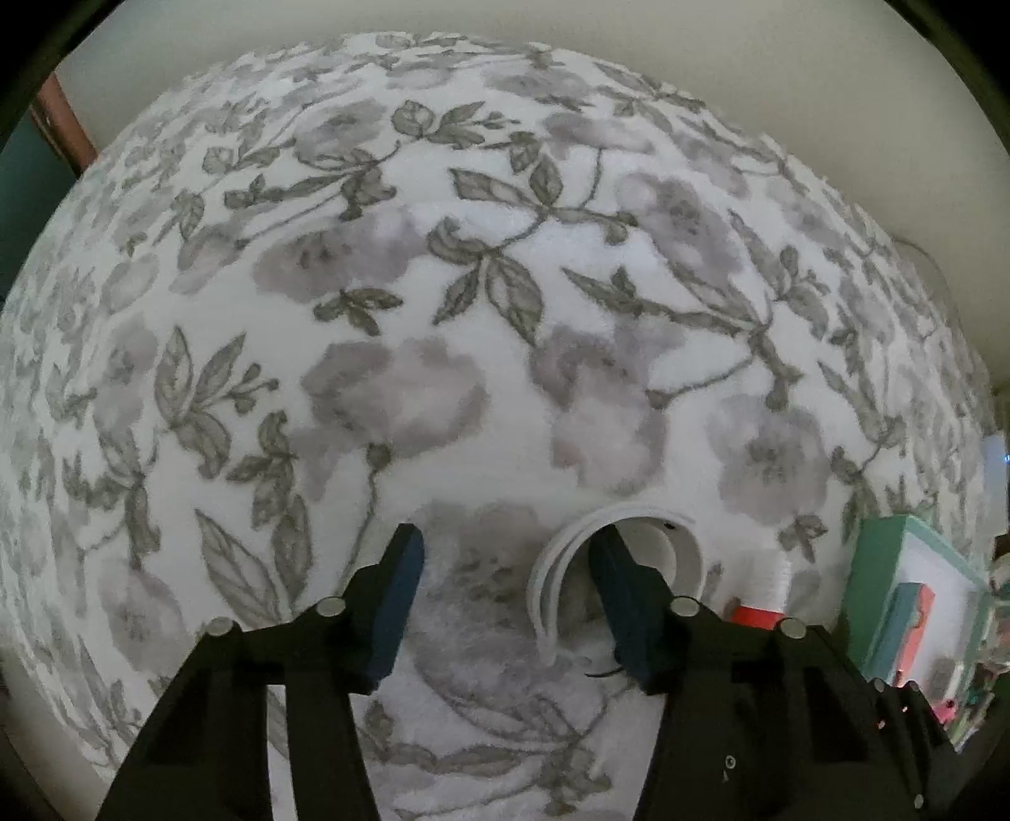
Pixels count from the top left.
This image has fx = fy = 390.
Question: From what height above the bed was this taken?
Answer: roughly 5.1 inches

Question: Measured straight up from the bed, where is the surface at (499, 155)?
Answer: roughly 0.0 inches

